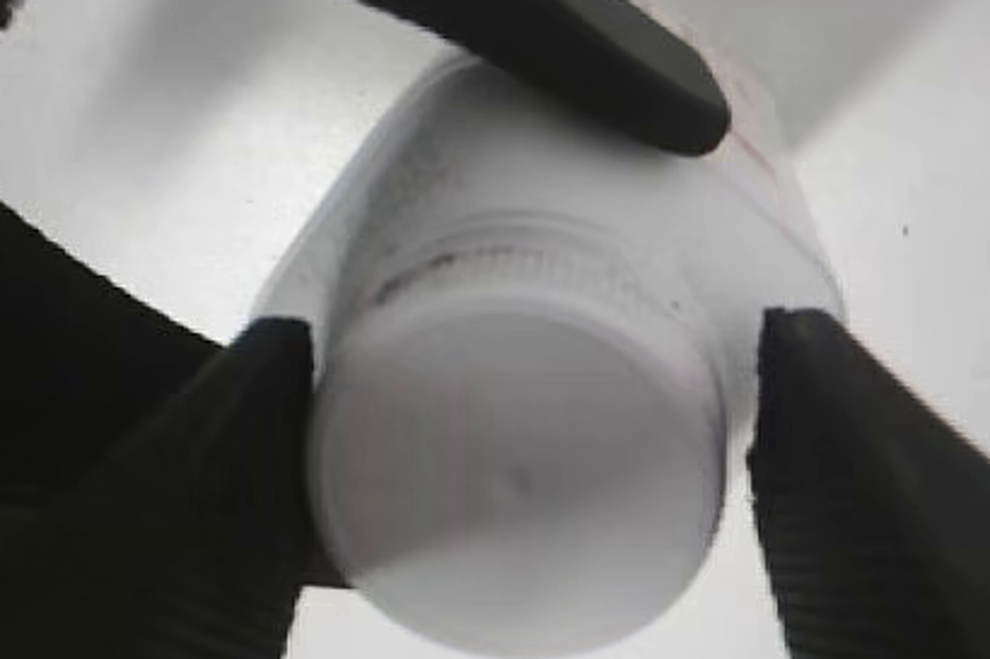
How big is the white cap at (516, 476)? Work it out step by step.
Real size ≈ 3.9 cm
Opposite edges: (516, 245), (516, 657)
Size in pixels = 657 - 245 = 412 px
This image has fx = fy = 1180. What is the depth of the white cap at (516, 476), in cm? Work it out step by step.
Distance = focal length · real size / size in pixels = 1180 · 3.9 / 412 = 11.2 cm
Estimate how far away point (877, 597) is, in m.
0.09
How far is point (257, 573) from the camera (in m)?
0.10
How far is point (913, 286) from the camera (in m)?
0.22
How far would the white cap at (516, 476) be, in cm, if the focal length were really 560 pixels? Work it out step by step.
Distance = focal length · real size / size in pixels = 560 · 3.9 / 412 = 5.3 cm
